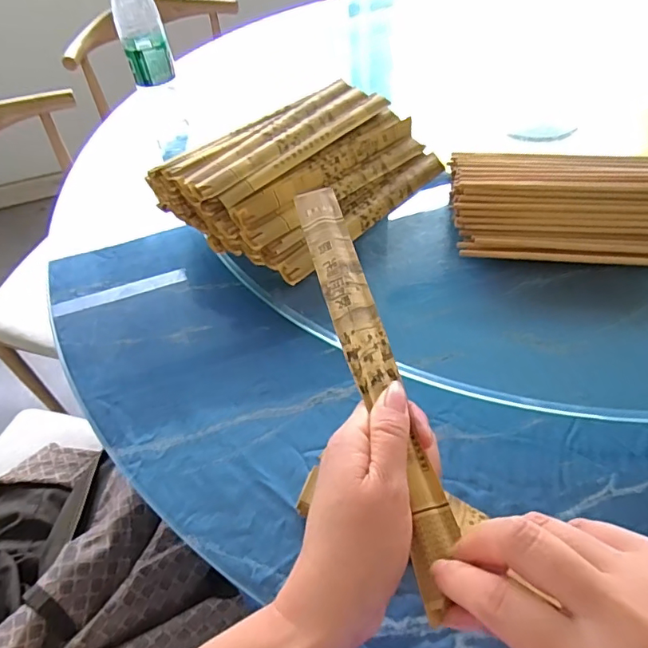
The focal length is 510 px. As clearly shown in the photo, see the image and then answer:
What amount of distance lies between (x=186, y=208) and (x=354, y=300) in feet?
1.058

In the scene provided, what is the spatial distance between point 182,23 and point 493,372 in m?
1.337

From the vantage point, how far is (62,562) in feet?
1.809

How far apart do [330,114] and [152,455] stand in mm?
420

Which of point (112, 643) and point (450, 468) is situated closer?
point (450, 468)

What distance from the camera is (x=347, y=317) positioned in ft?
0.979

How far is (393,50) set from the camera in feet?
5.581

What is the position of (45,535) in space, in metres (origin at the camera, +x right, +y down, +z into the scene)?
(-0.358, 0.271, 0.652)

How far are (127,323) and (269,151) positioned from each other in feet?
0.790

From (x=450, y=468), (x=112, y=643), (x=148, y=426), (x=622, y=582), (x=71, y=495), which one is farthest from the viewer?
(x=71, y=495)

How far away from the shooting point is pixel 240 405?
0.473 metres

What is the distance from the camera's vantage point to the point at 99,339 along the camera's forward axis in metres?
0.530

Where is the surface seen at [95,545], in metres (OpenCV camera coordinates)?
(-0.258, 0.250, 0.572)

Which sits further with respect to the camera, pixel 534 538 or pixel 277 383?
pixel 277 383

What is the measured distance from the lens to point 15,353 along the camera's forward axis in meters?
1.070

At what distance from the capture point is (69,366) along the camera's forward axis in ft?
1.673

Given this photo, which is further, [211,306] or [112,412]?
[211,306]

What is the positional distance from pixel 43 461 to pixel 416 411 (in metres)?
0.655

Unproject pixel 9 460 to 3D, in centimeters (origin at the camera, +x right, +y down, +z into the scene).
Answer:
(-49.3, 21.4, 79.6)

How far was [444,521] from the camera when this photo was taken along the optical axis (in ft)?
0.792

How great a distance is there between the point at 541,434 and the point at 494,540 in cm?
26.0

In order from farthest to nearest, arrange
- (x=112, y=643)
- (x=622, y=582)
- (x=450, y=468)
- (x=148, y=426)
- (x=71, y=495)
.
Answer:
1. (x=71, y=495)
2. (x=112, y=643)
3. (x=148, y=426)
4. (x=450, y=468)
5. (x=622, y=582)

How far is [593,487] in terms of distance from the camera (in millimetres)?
400
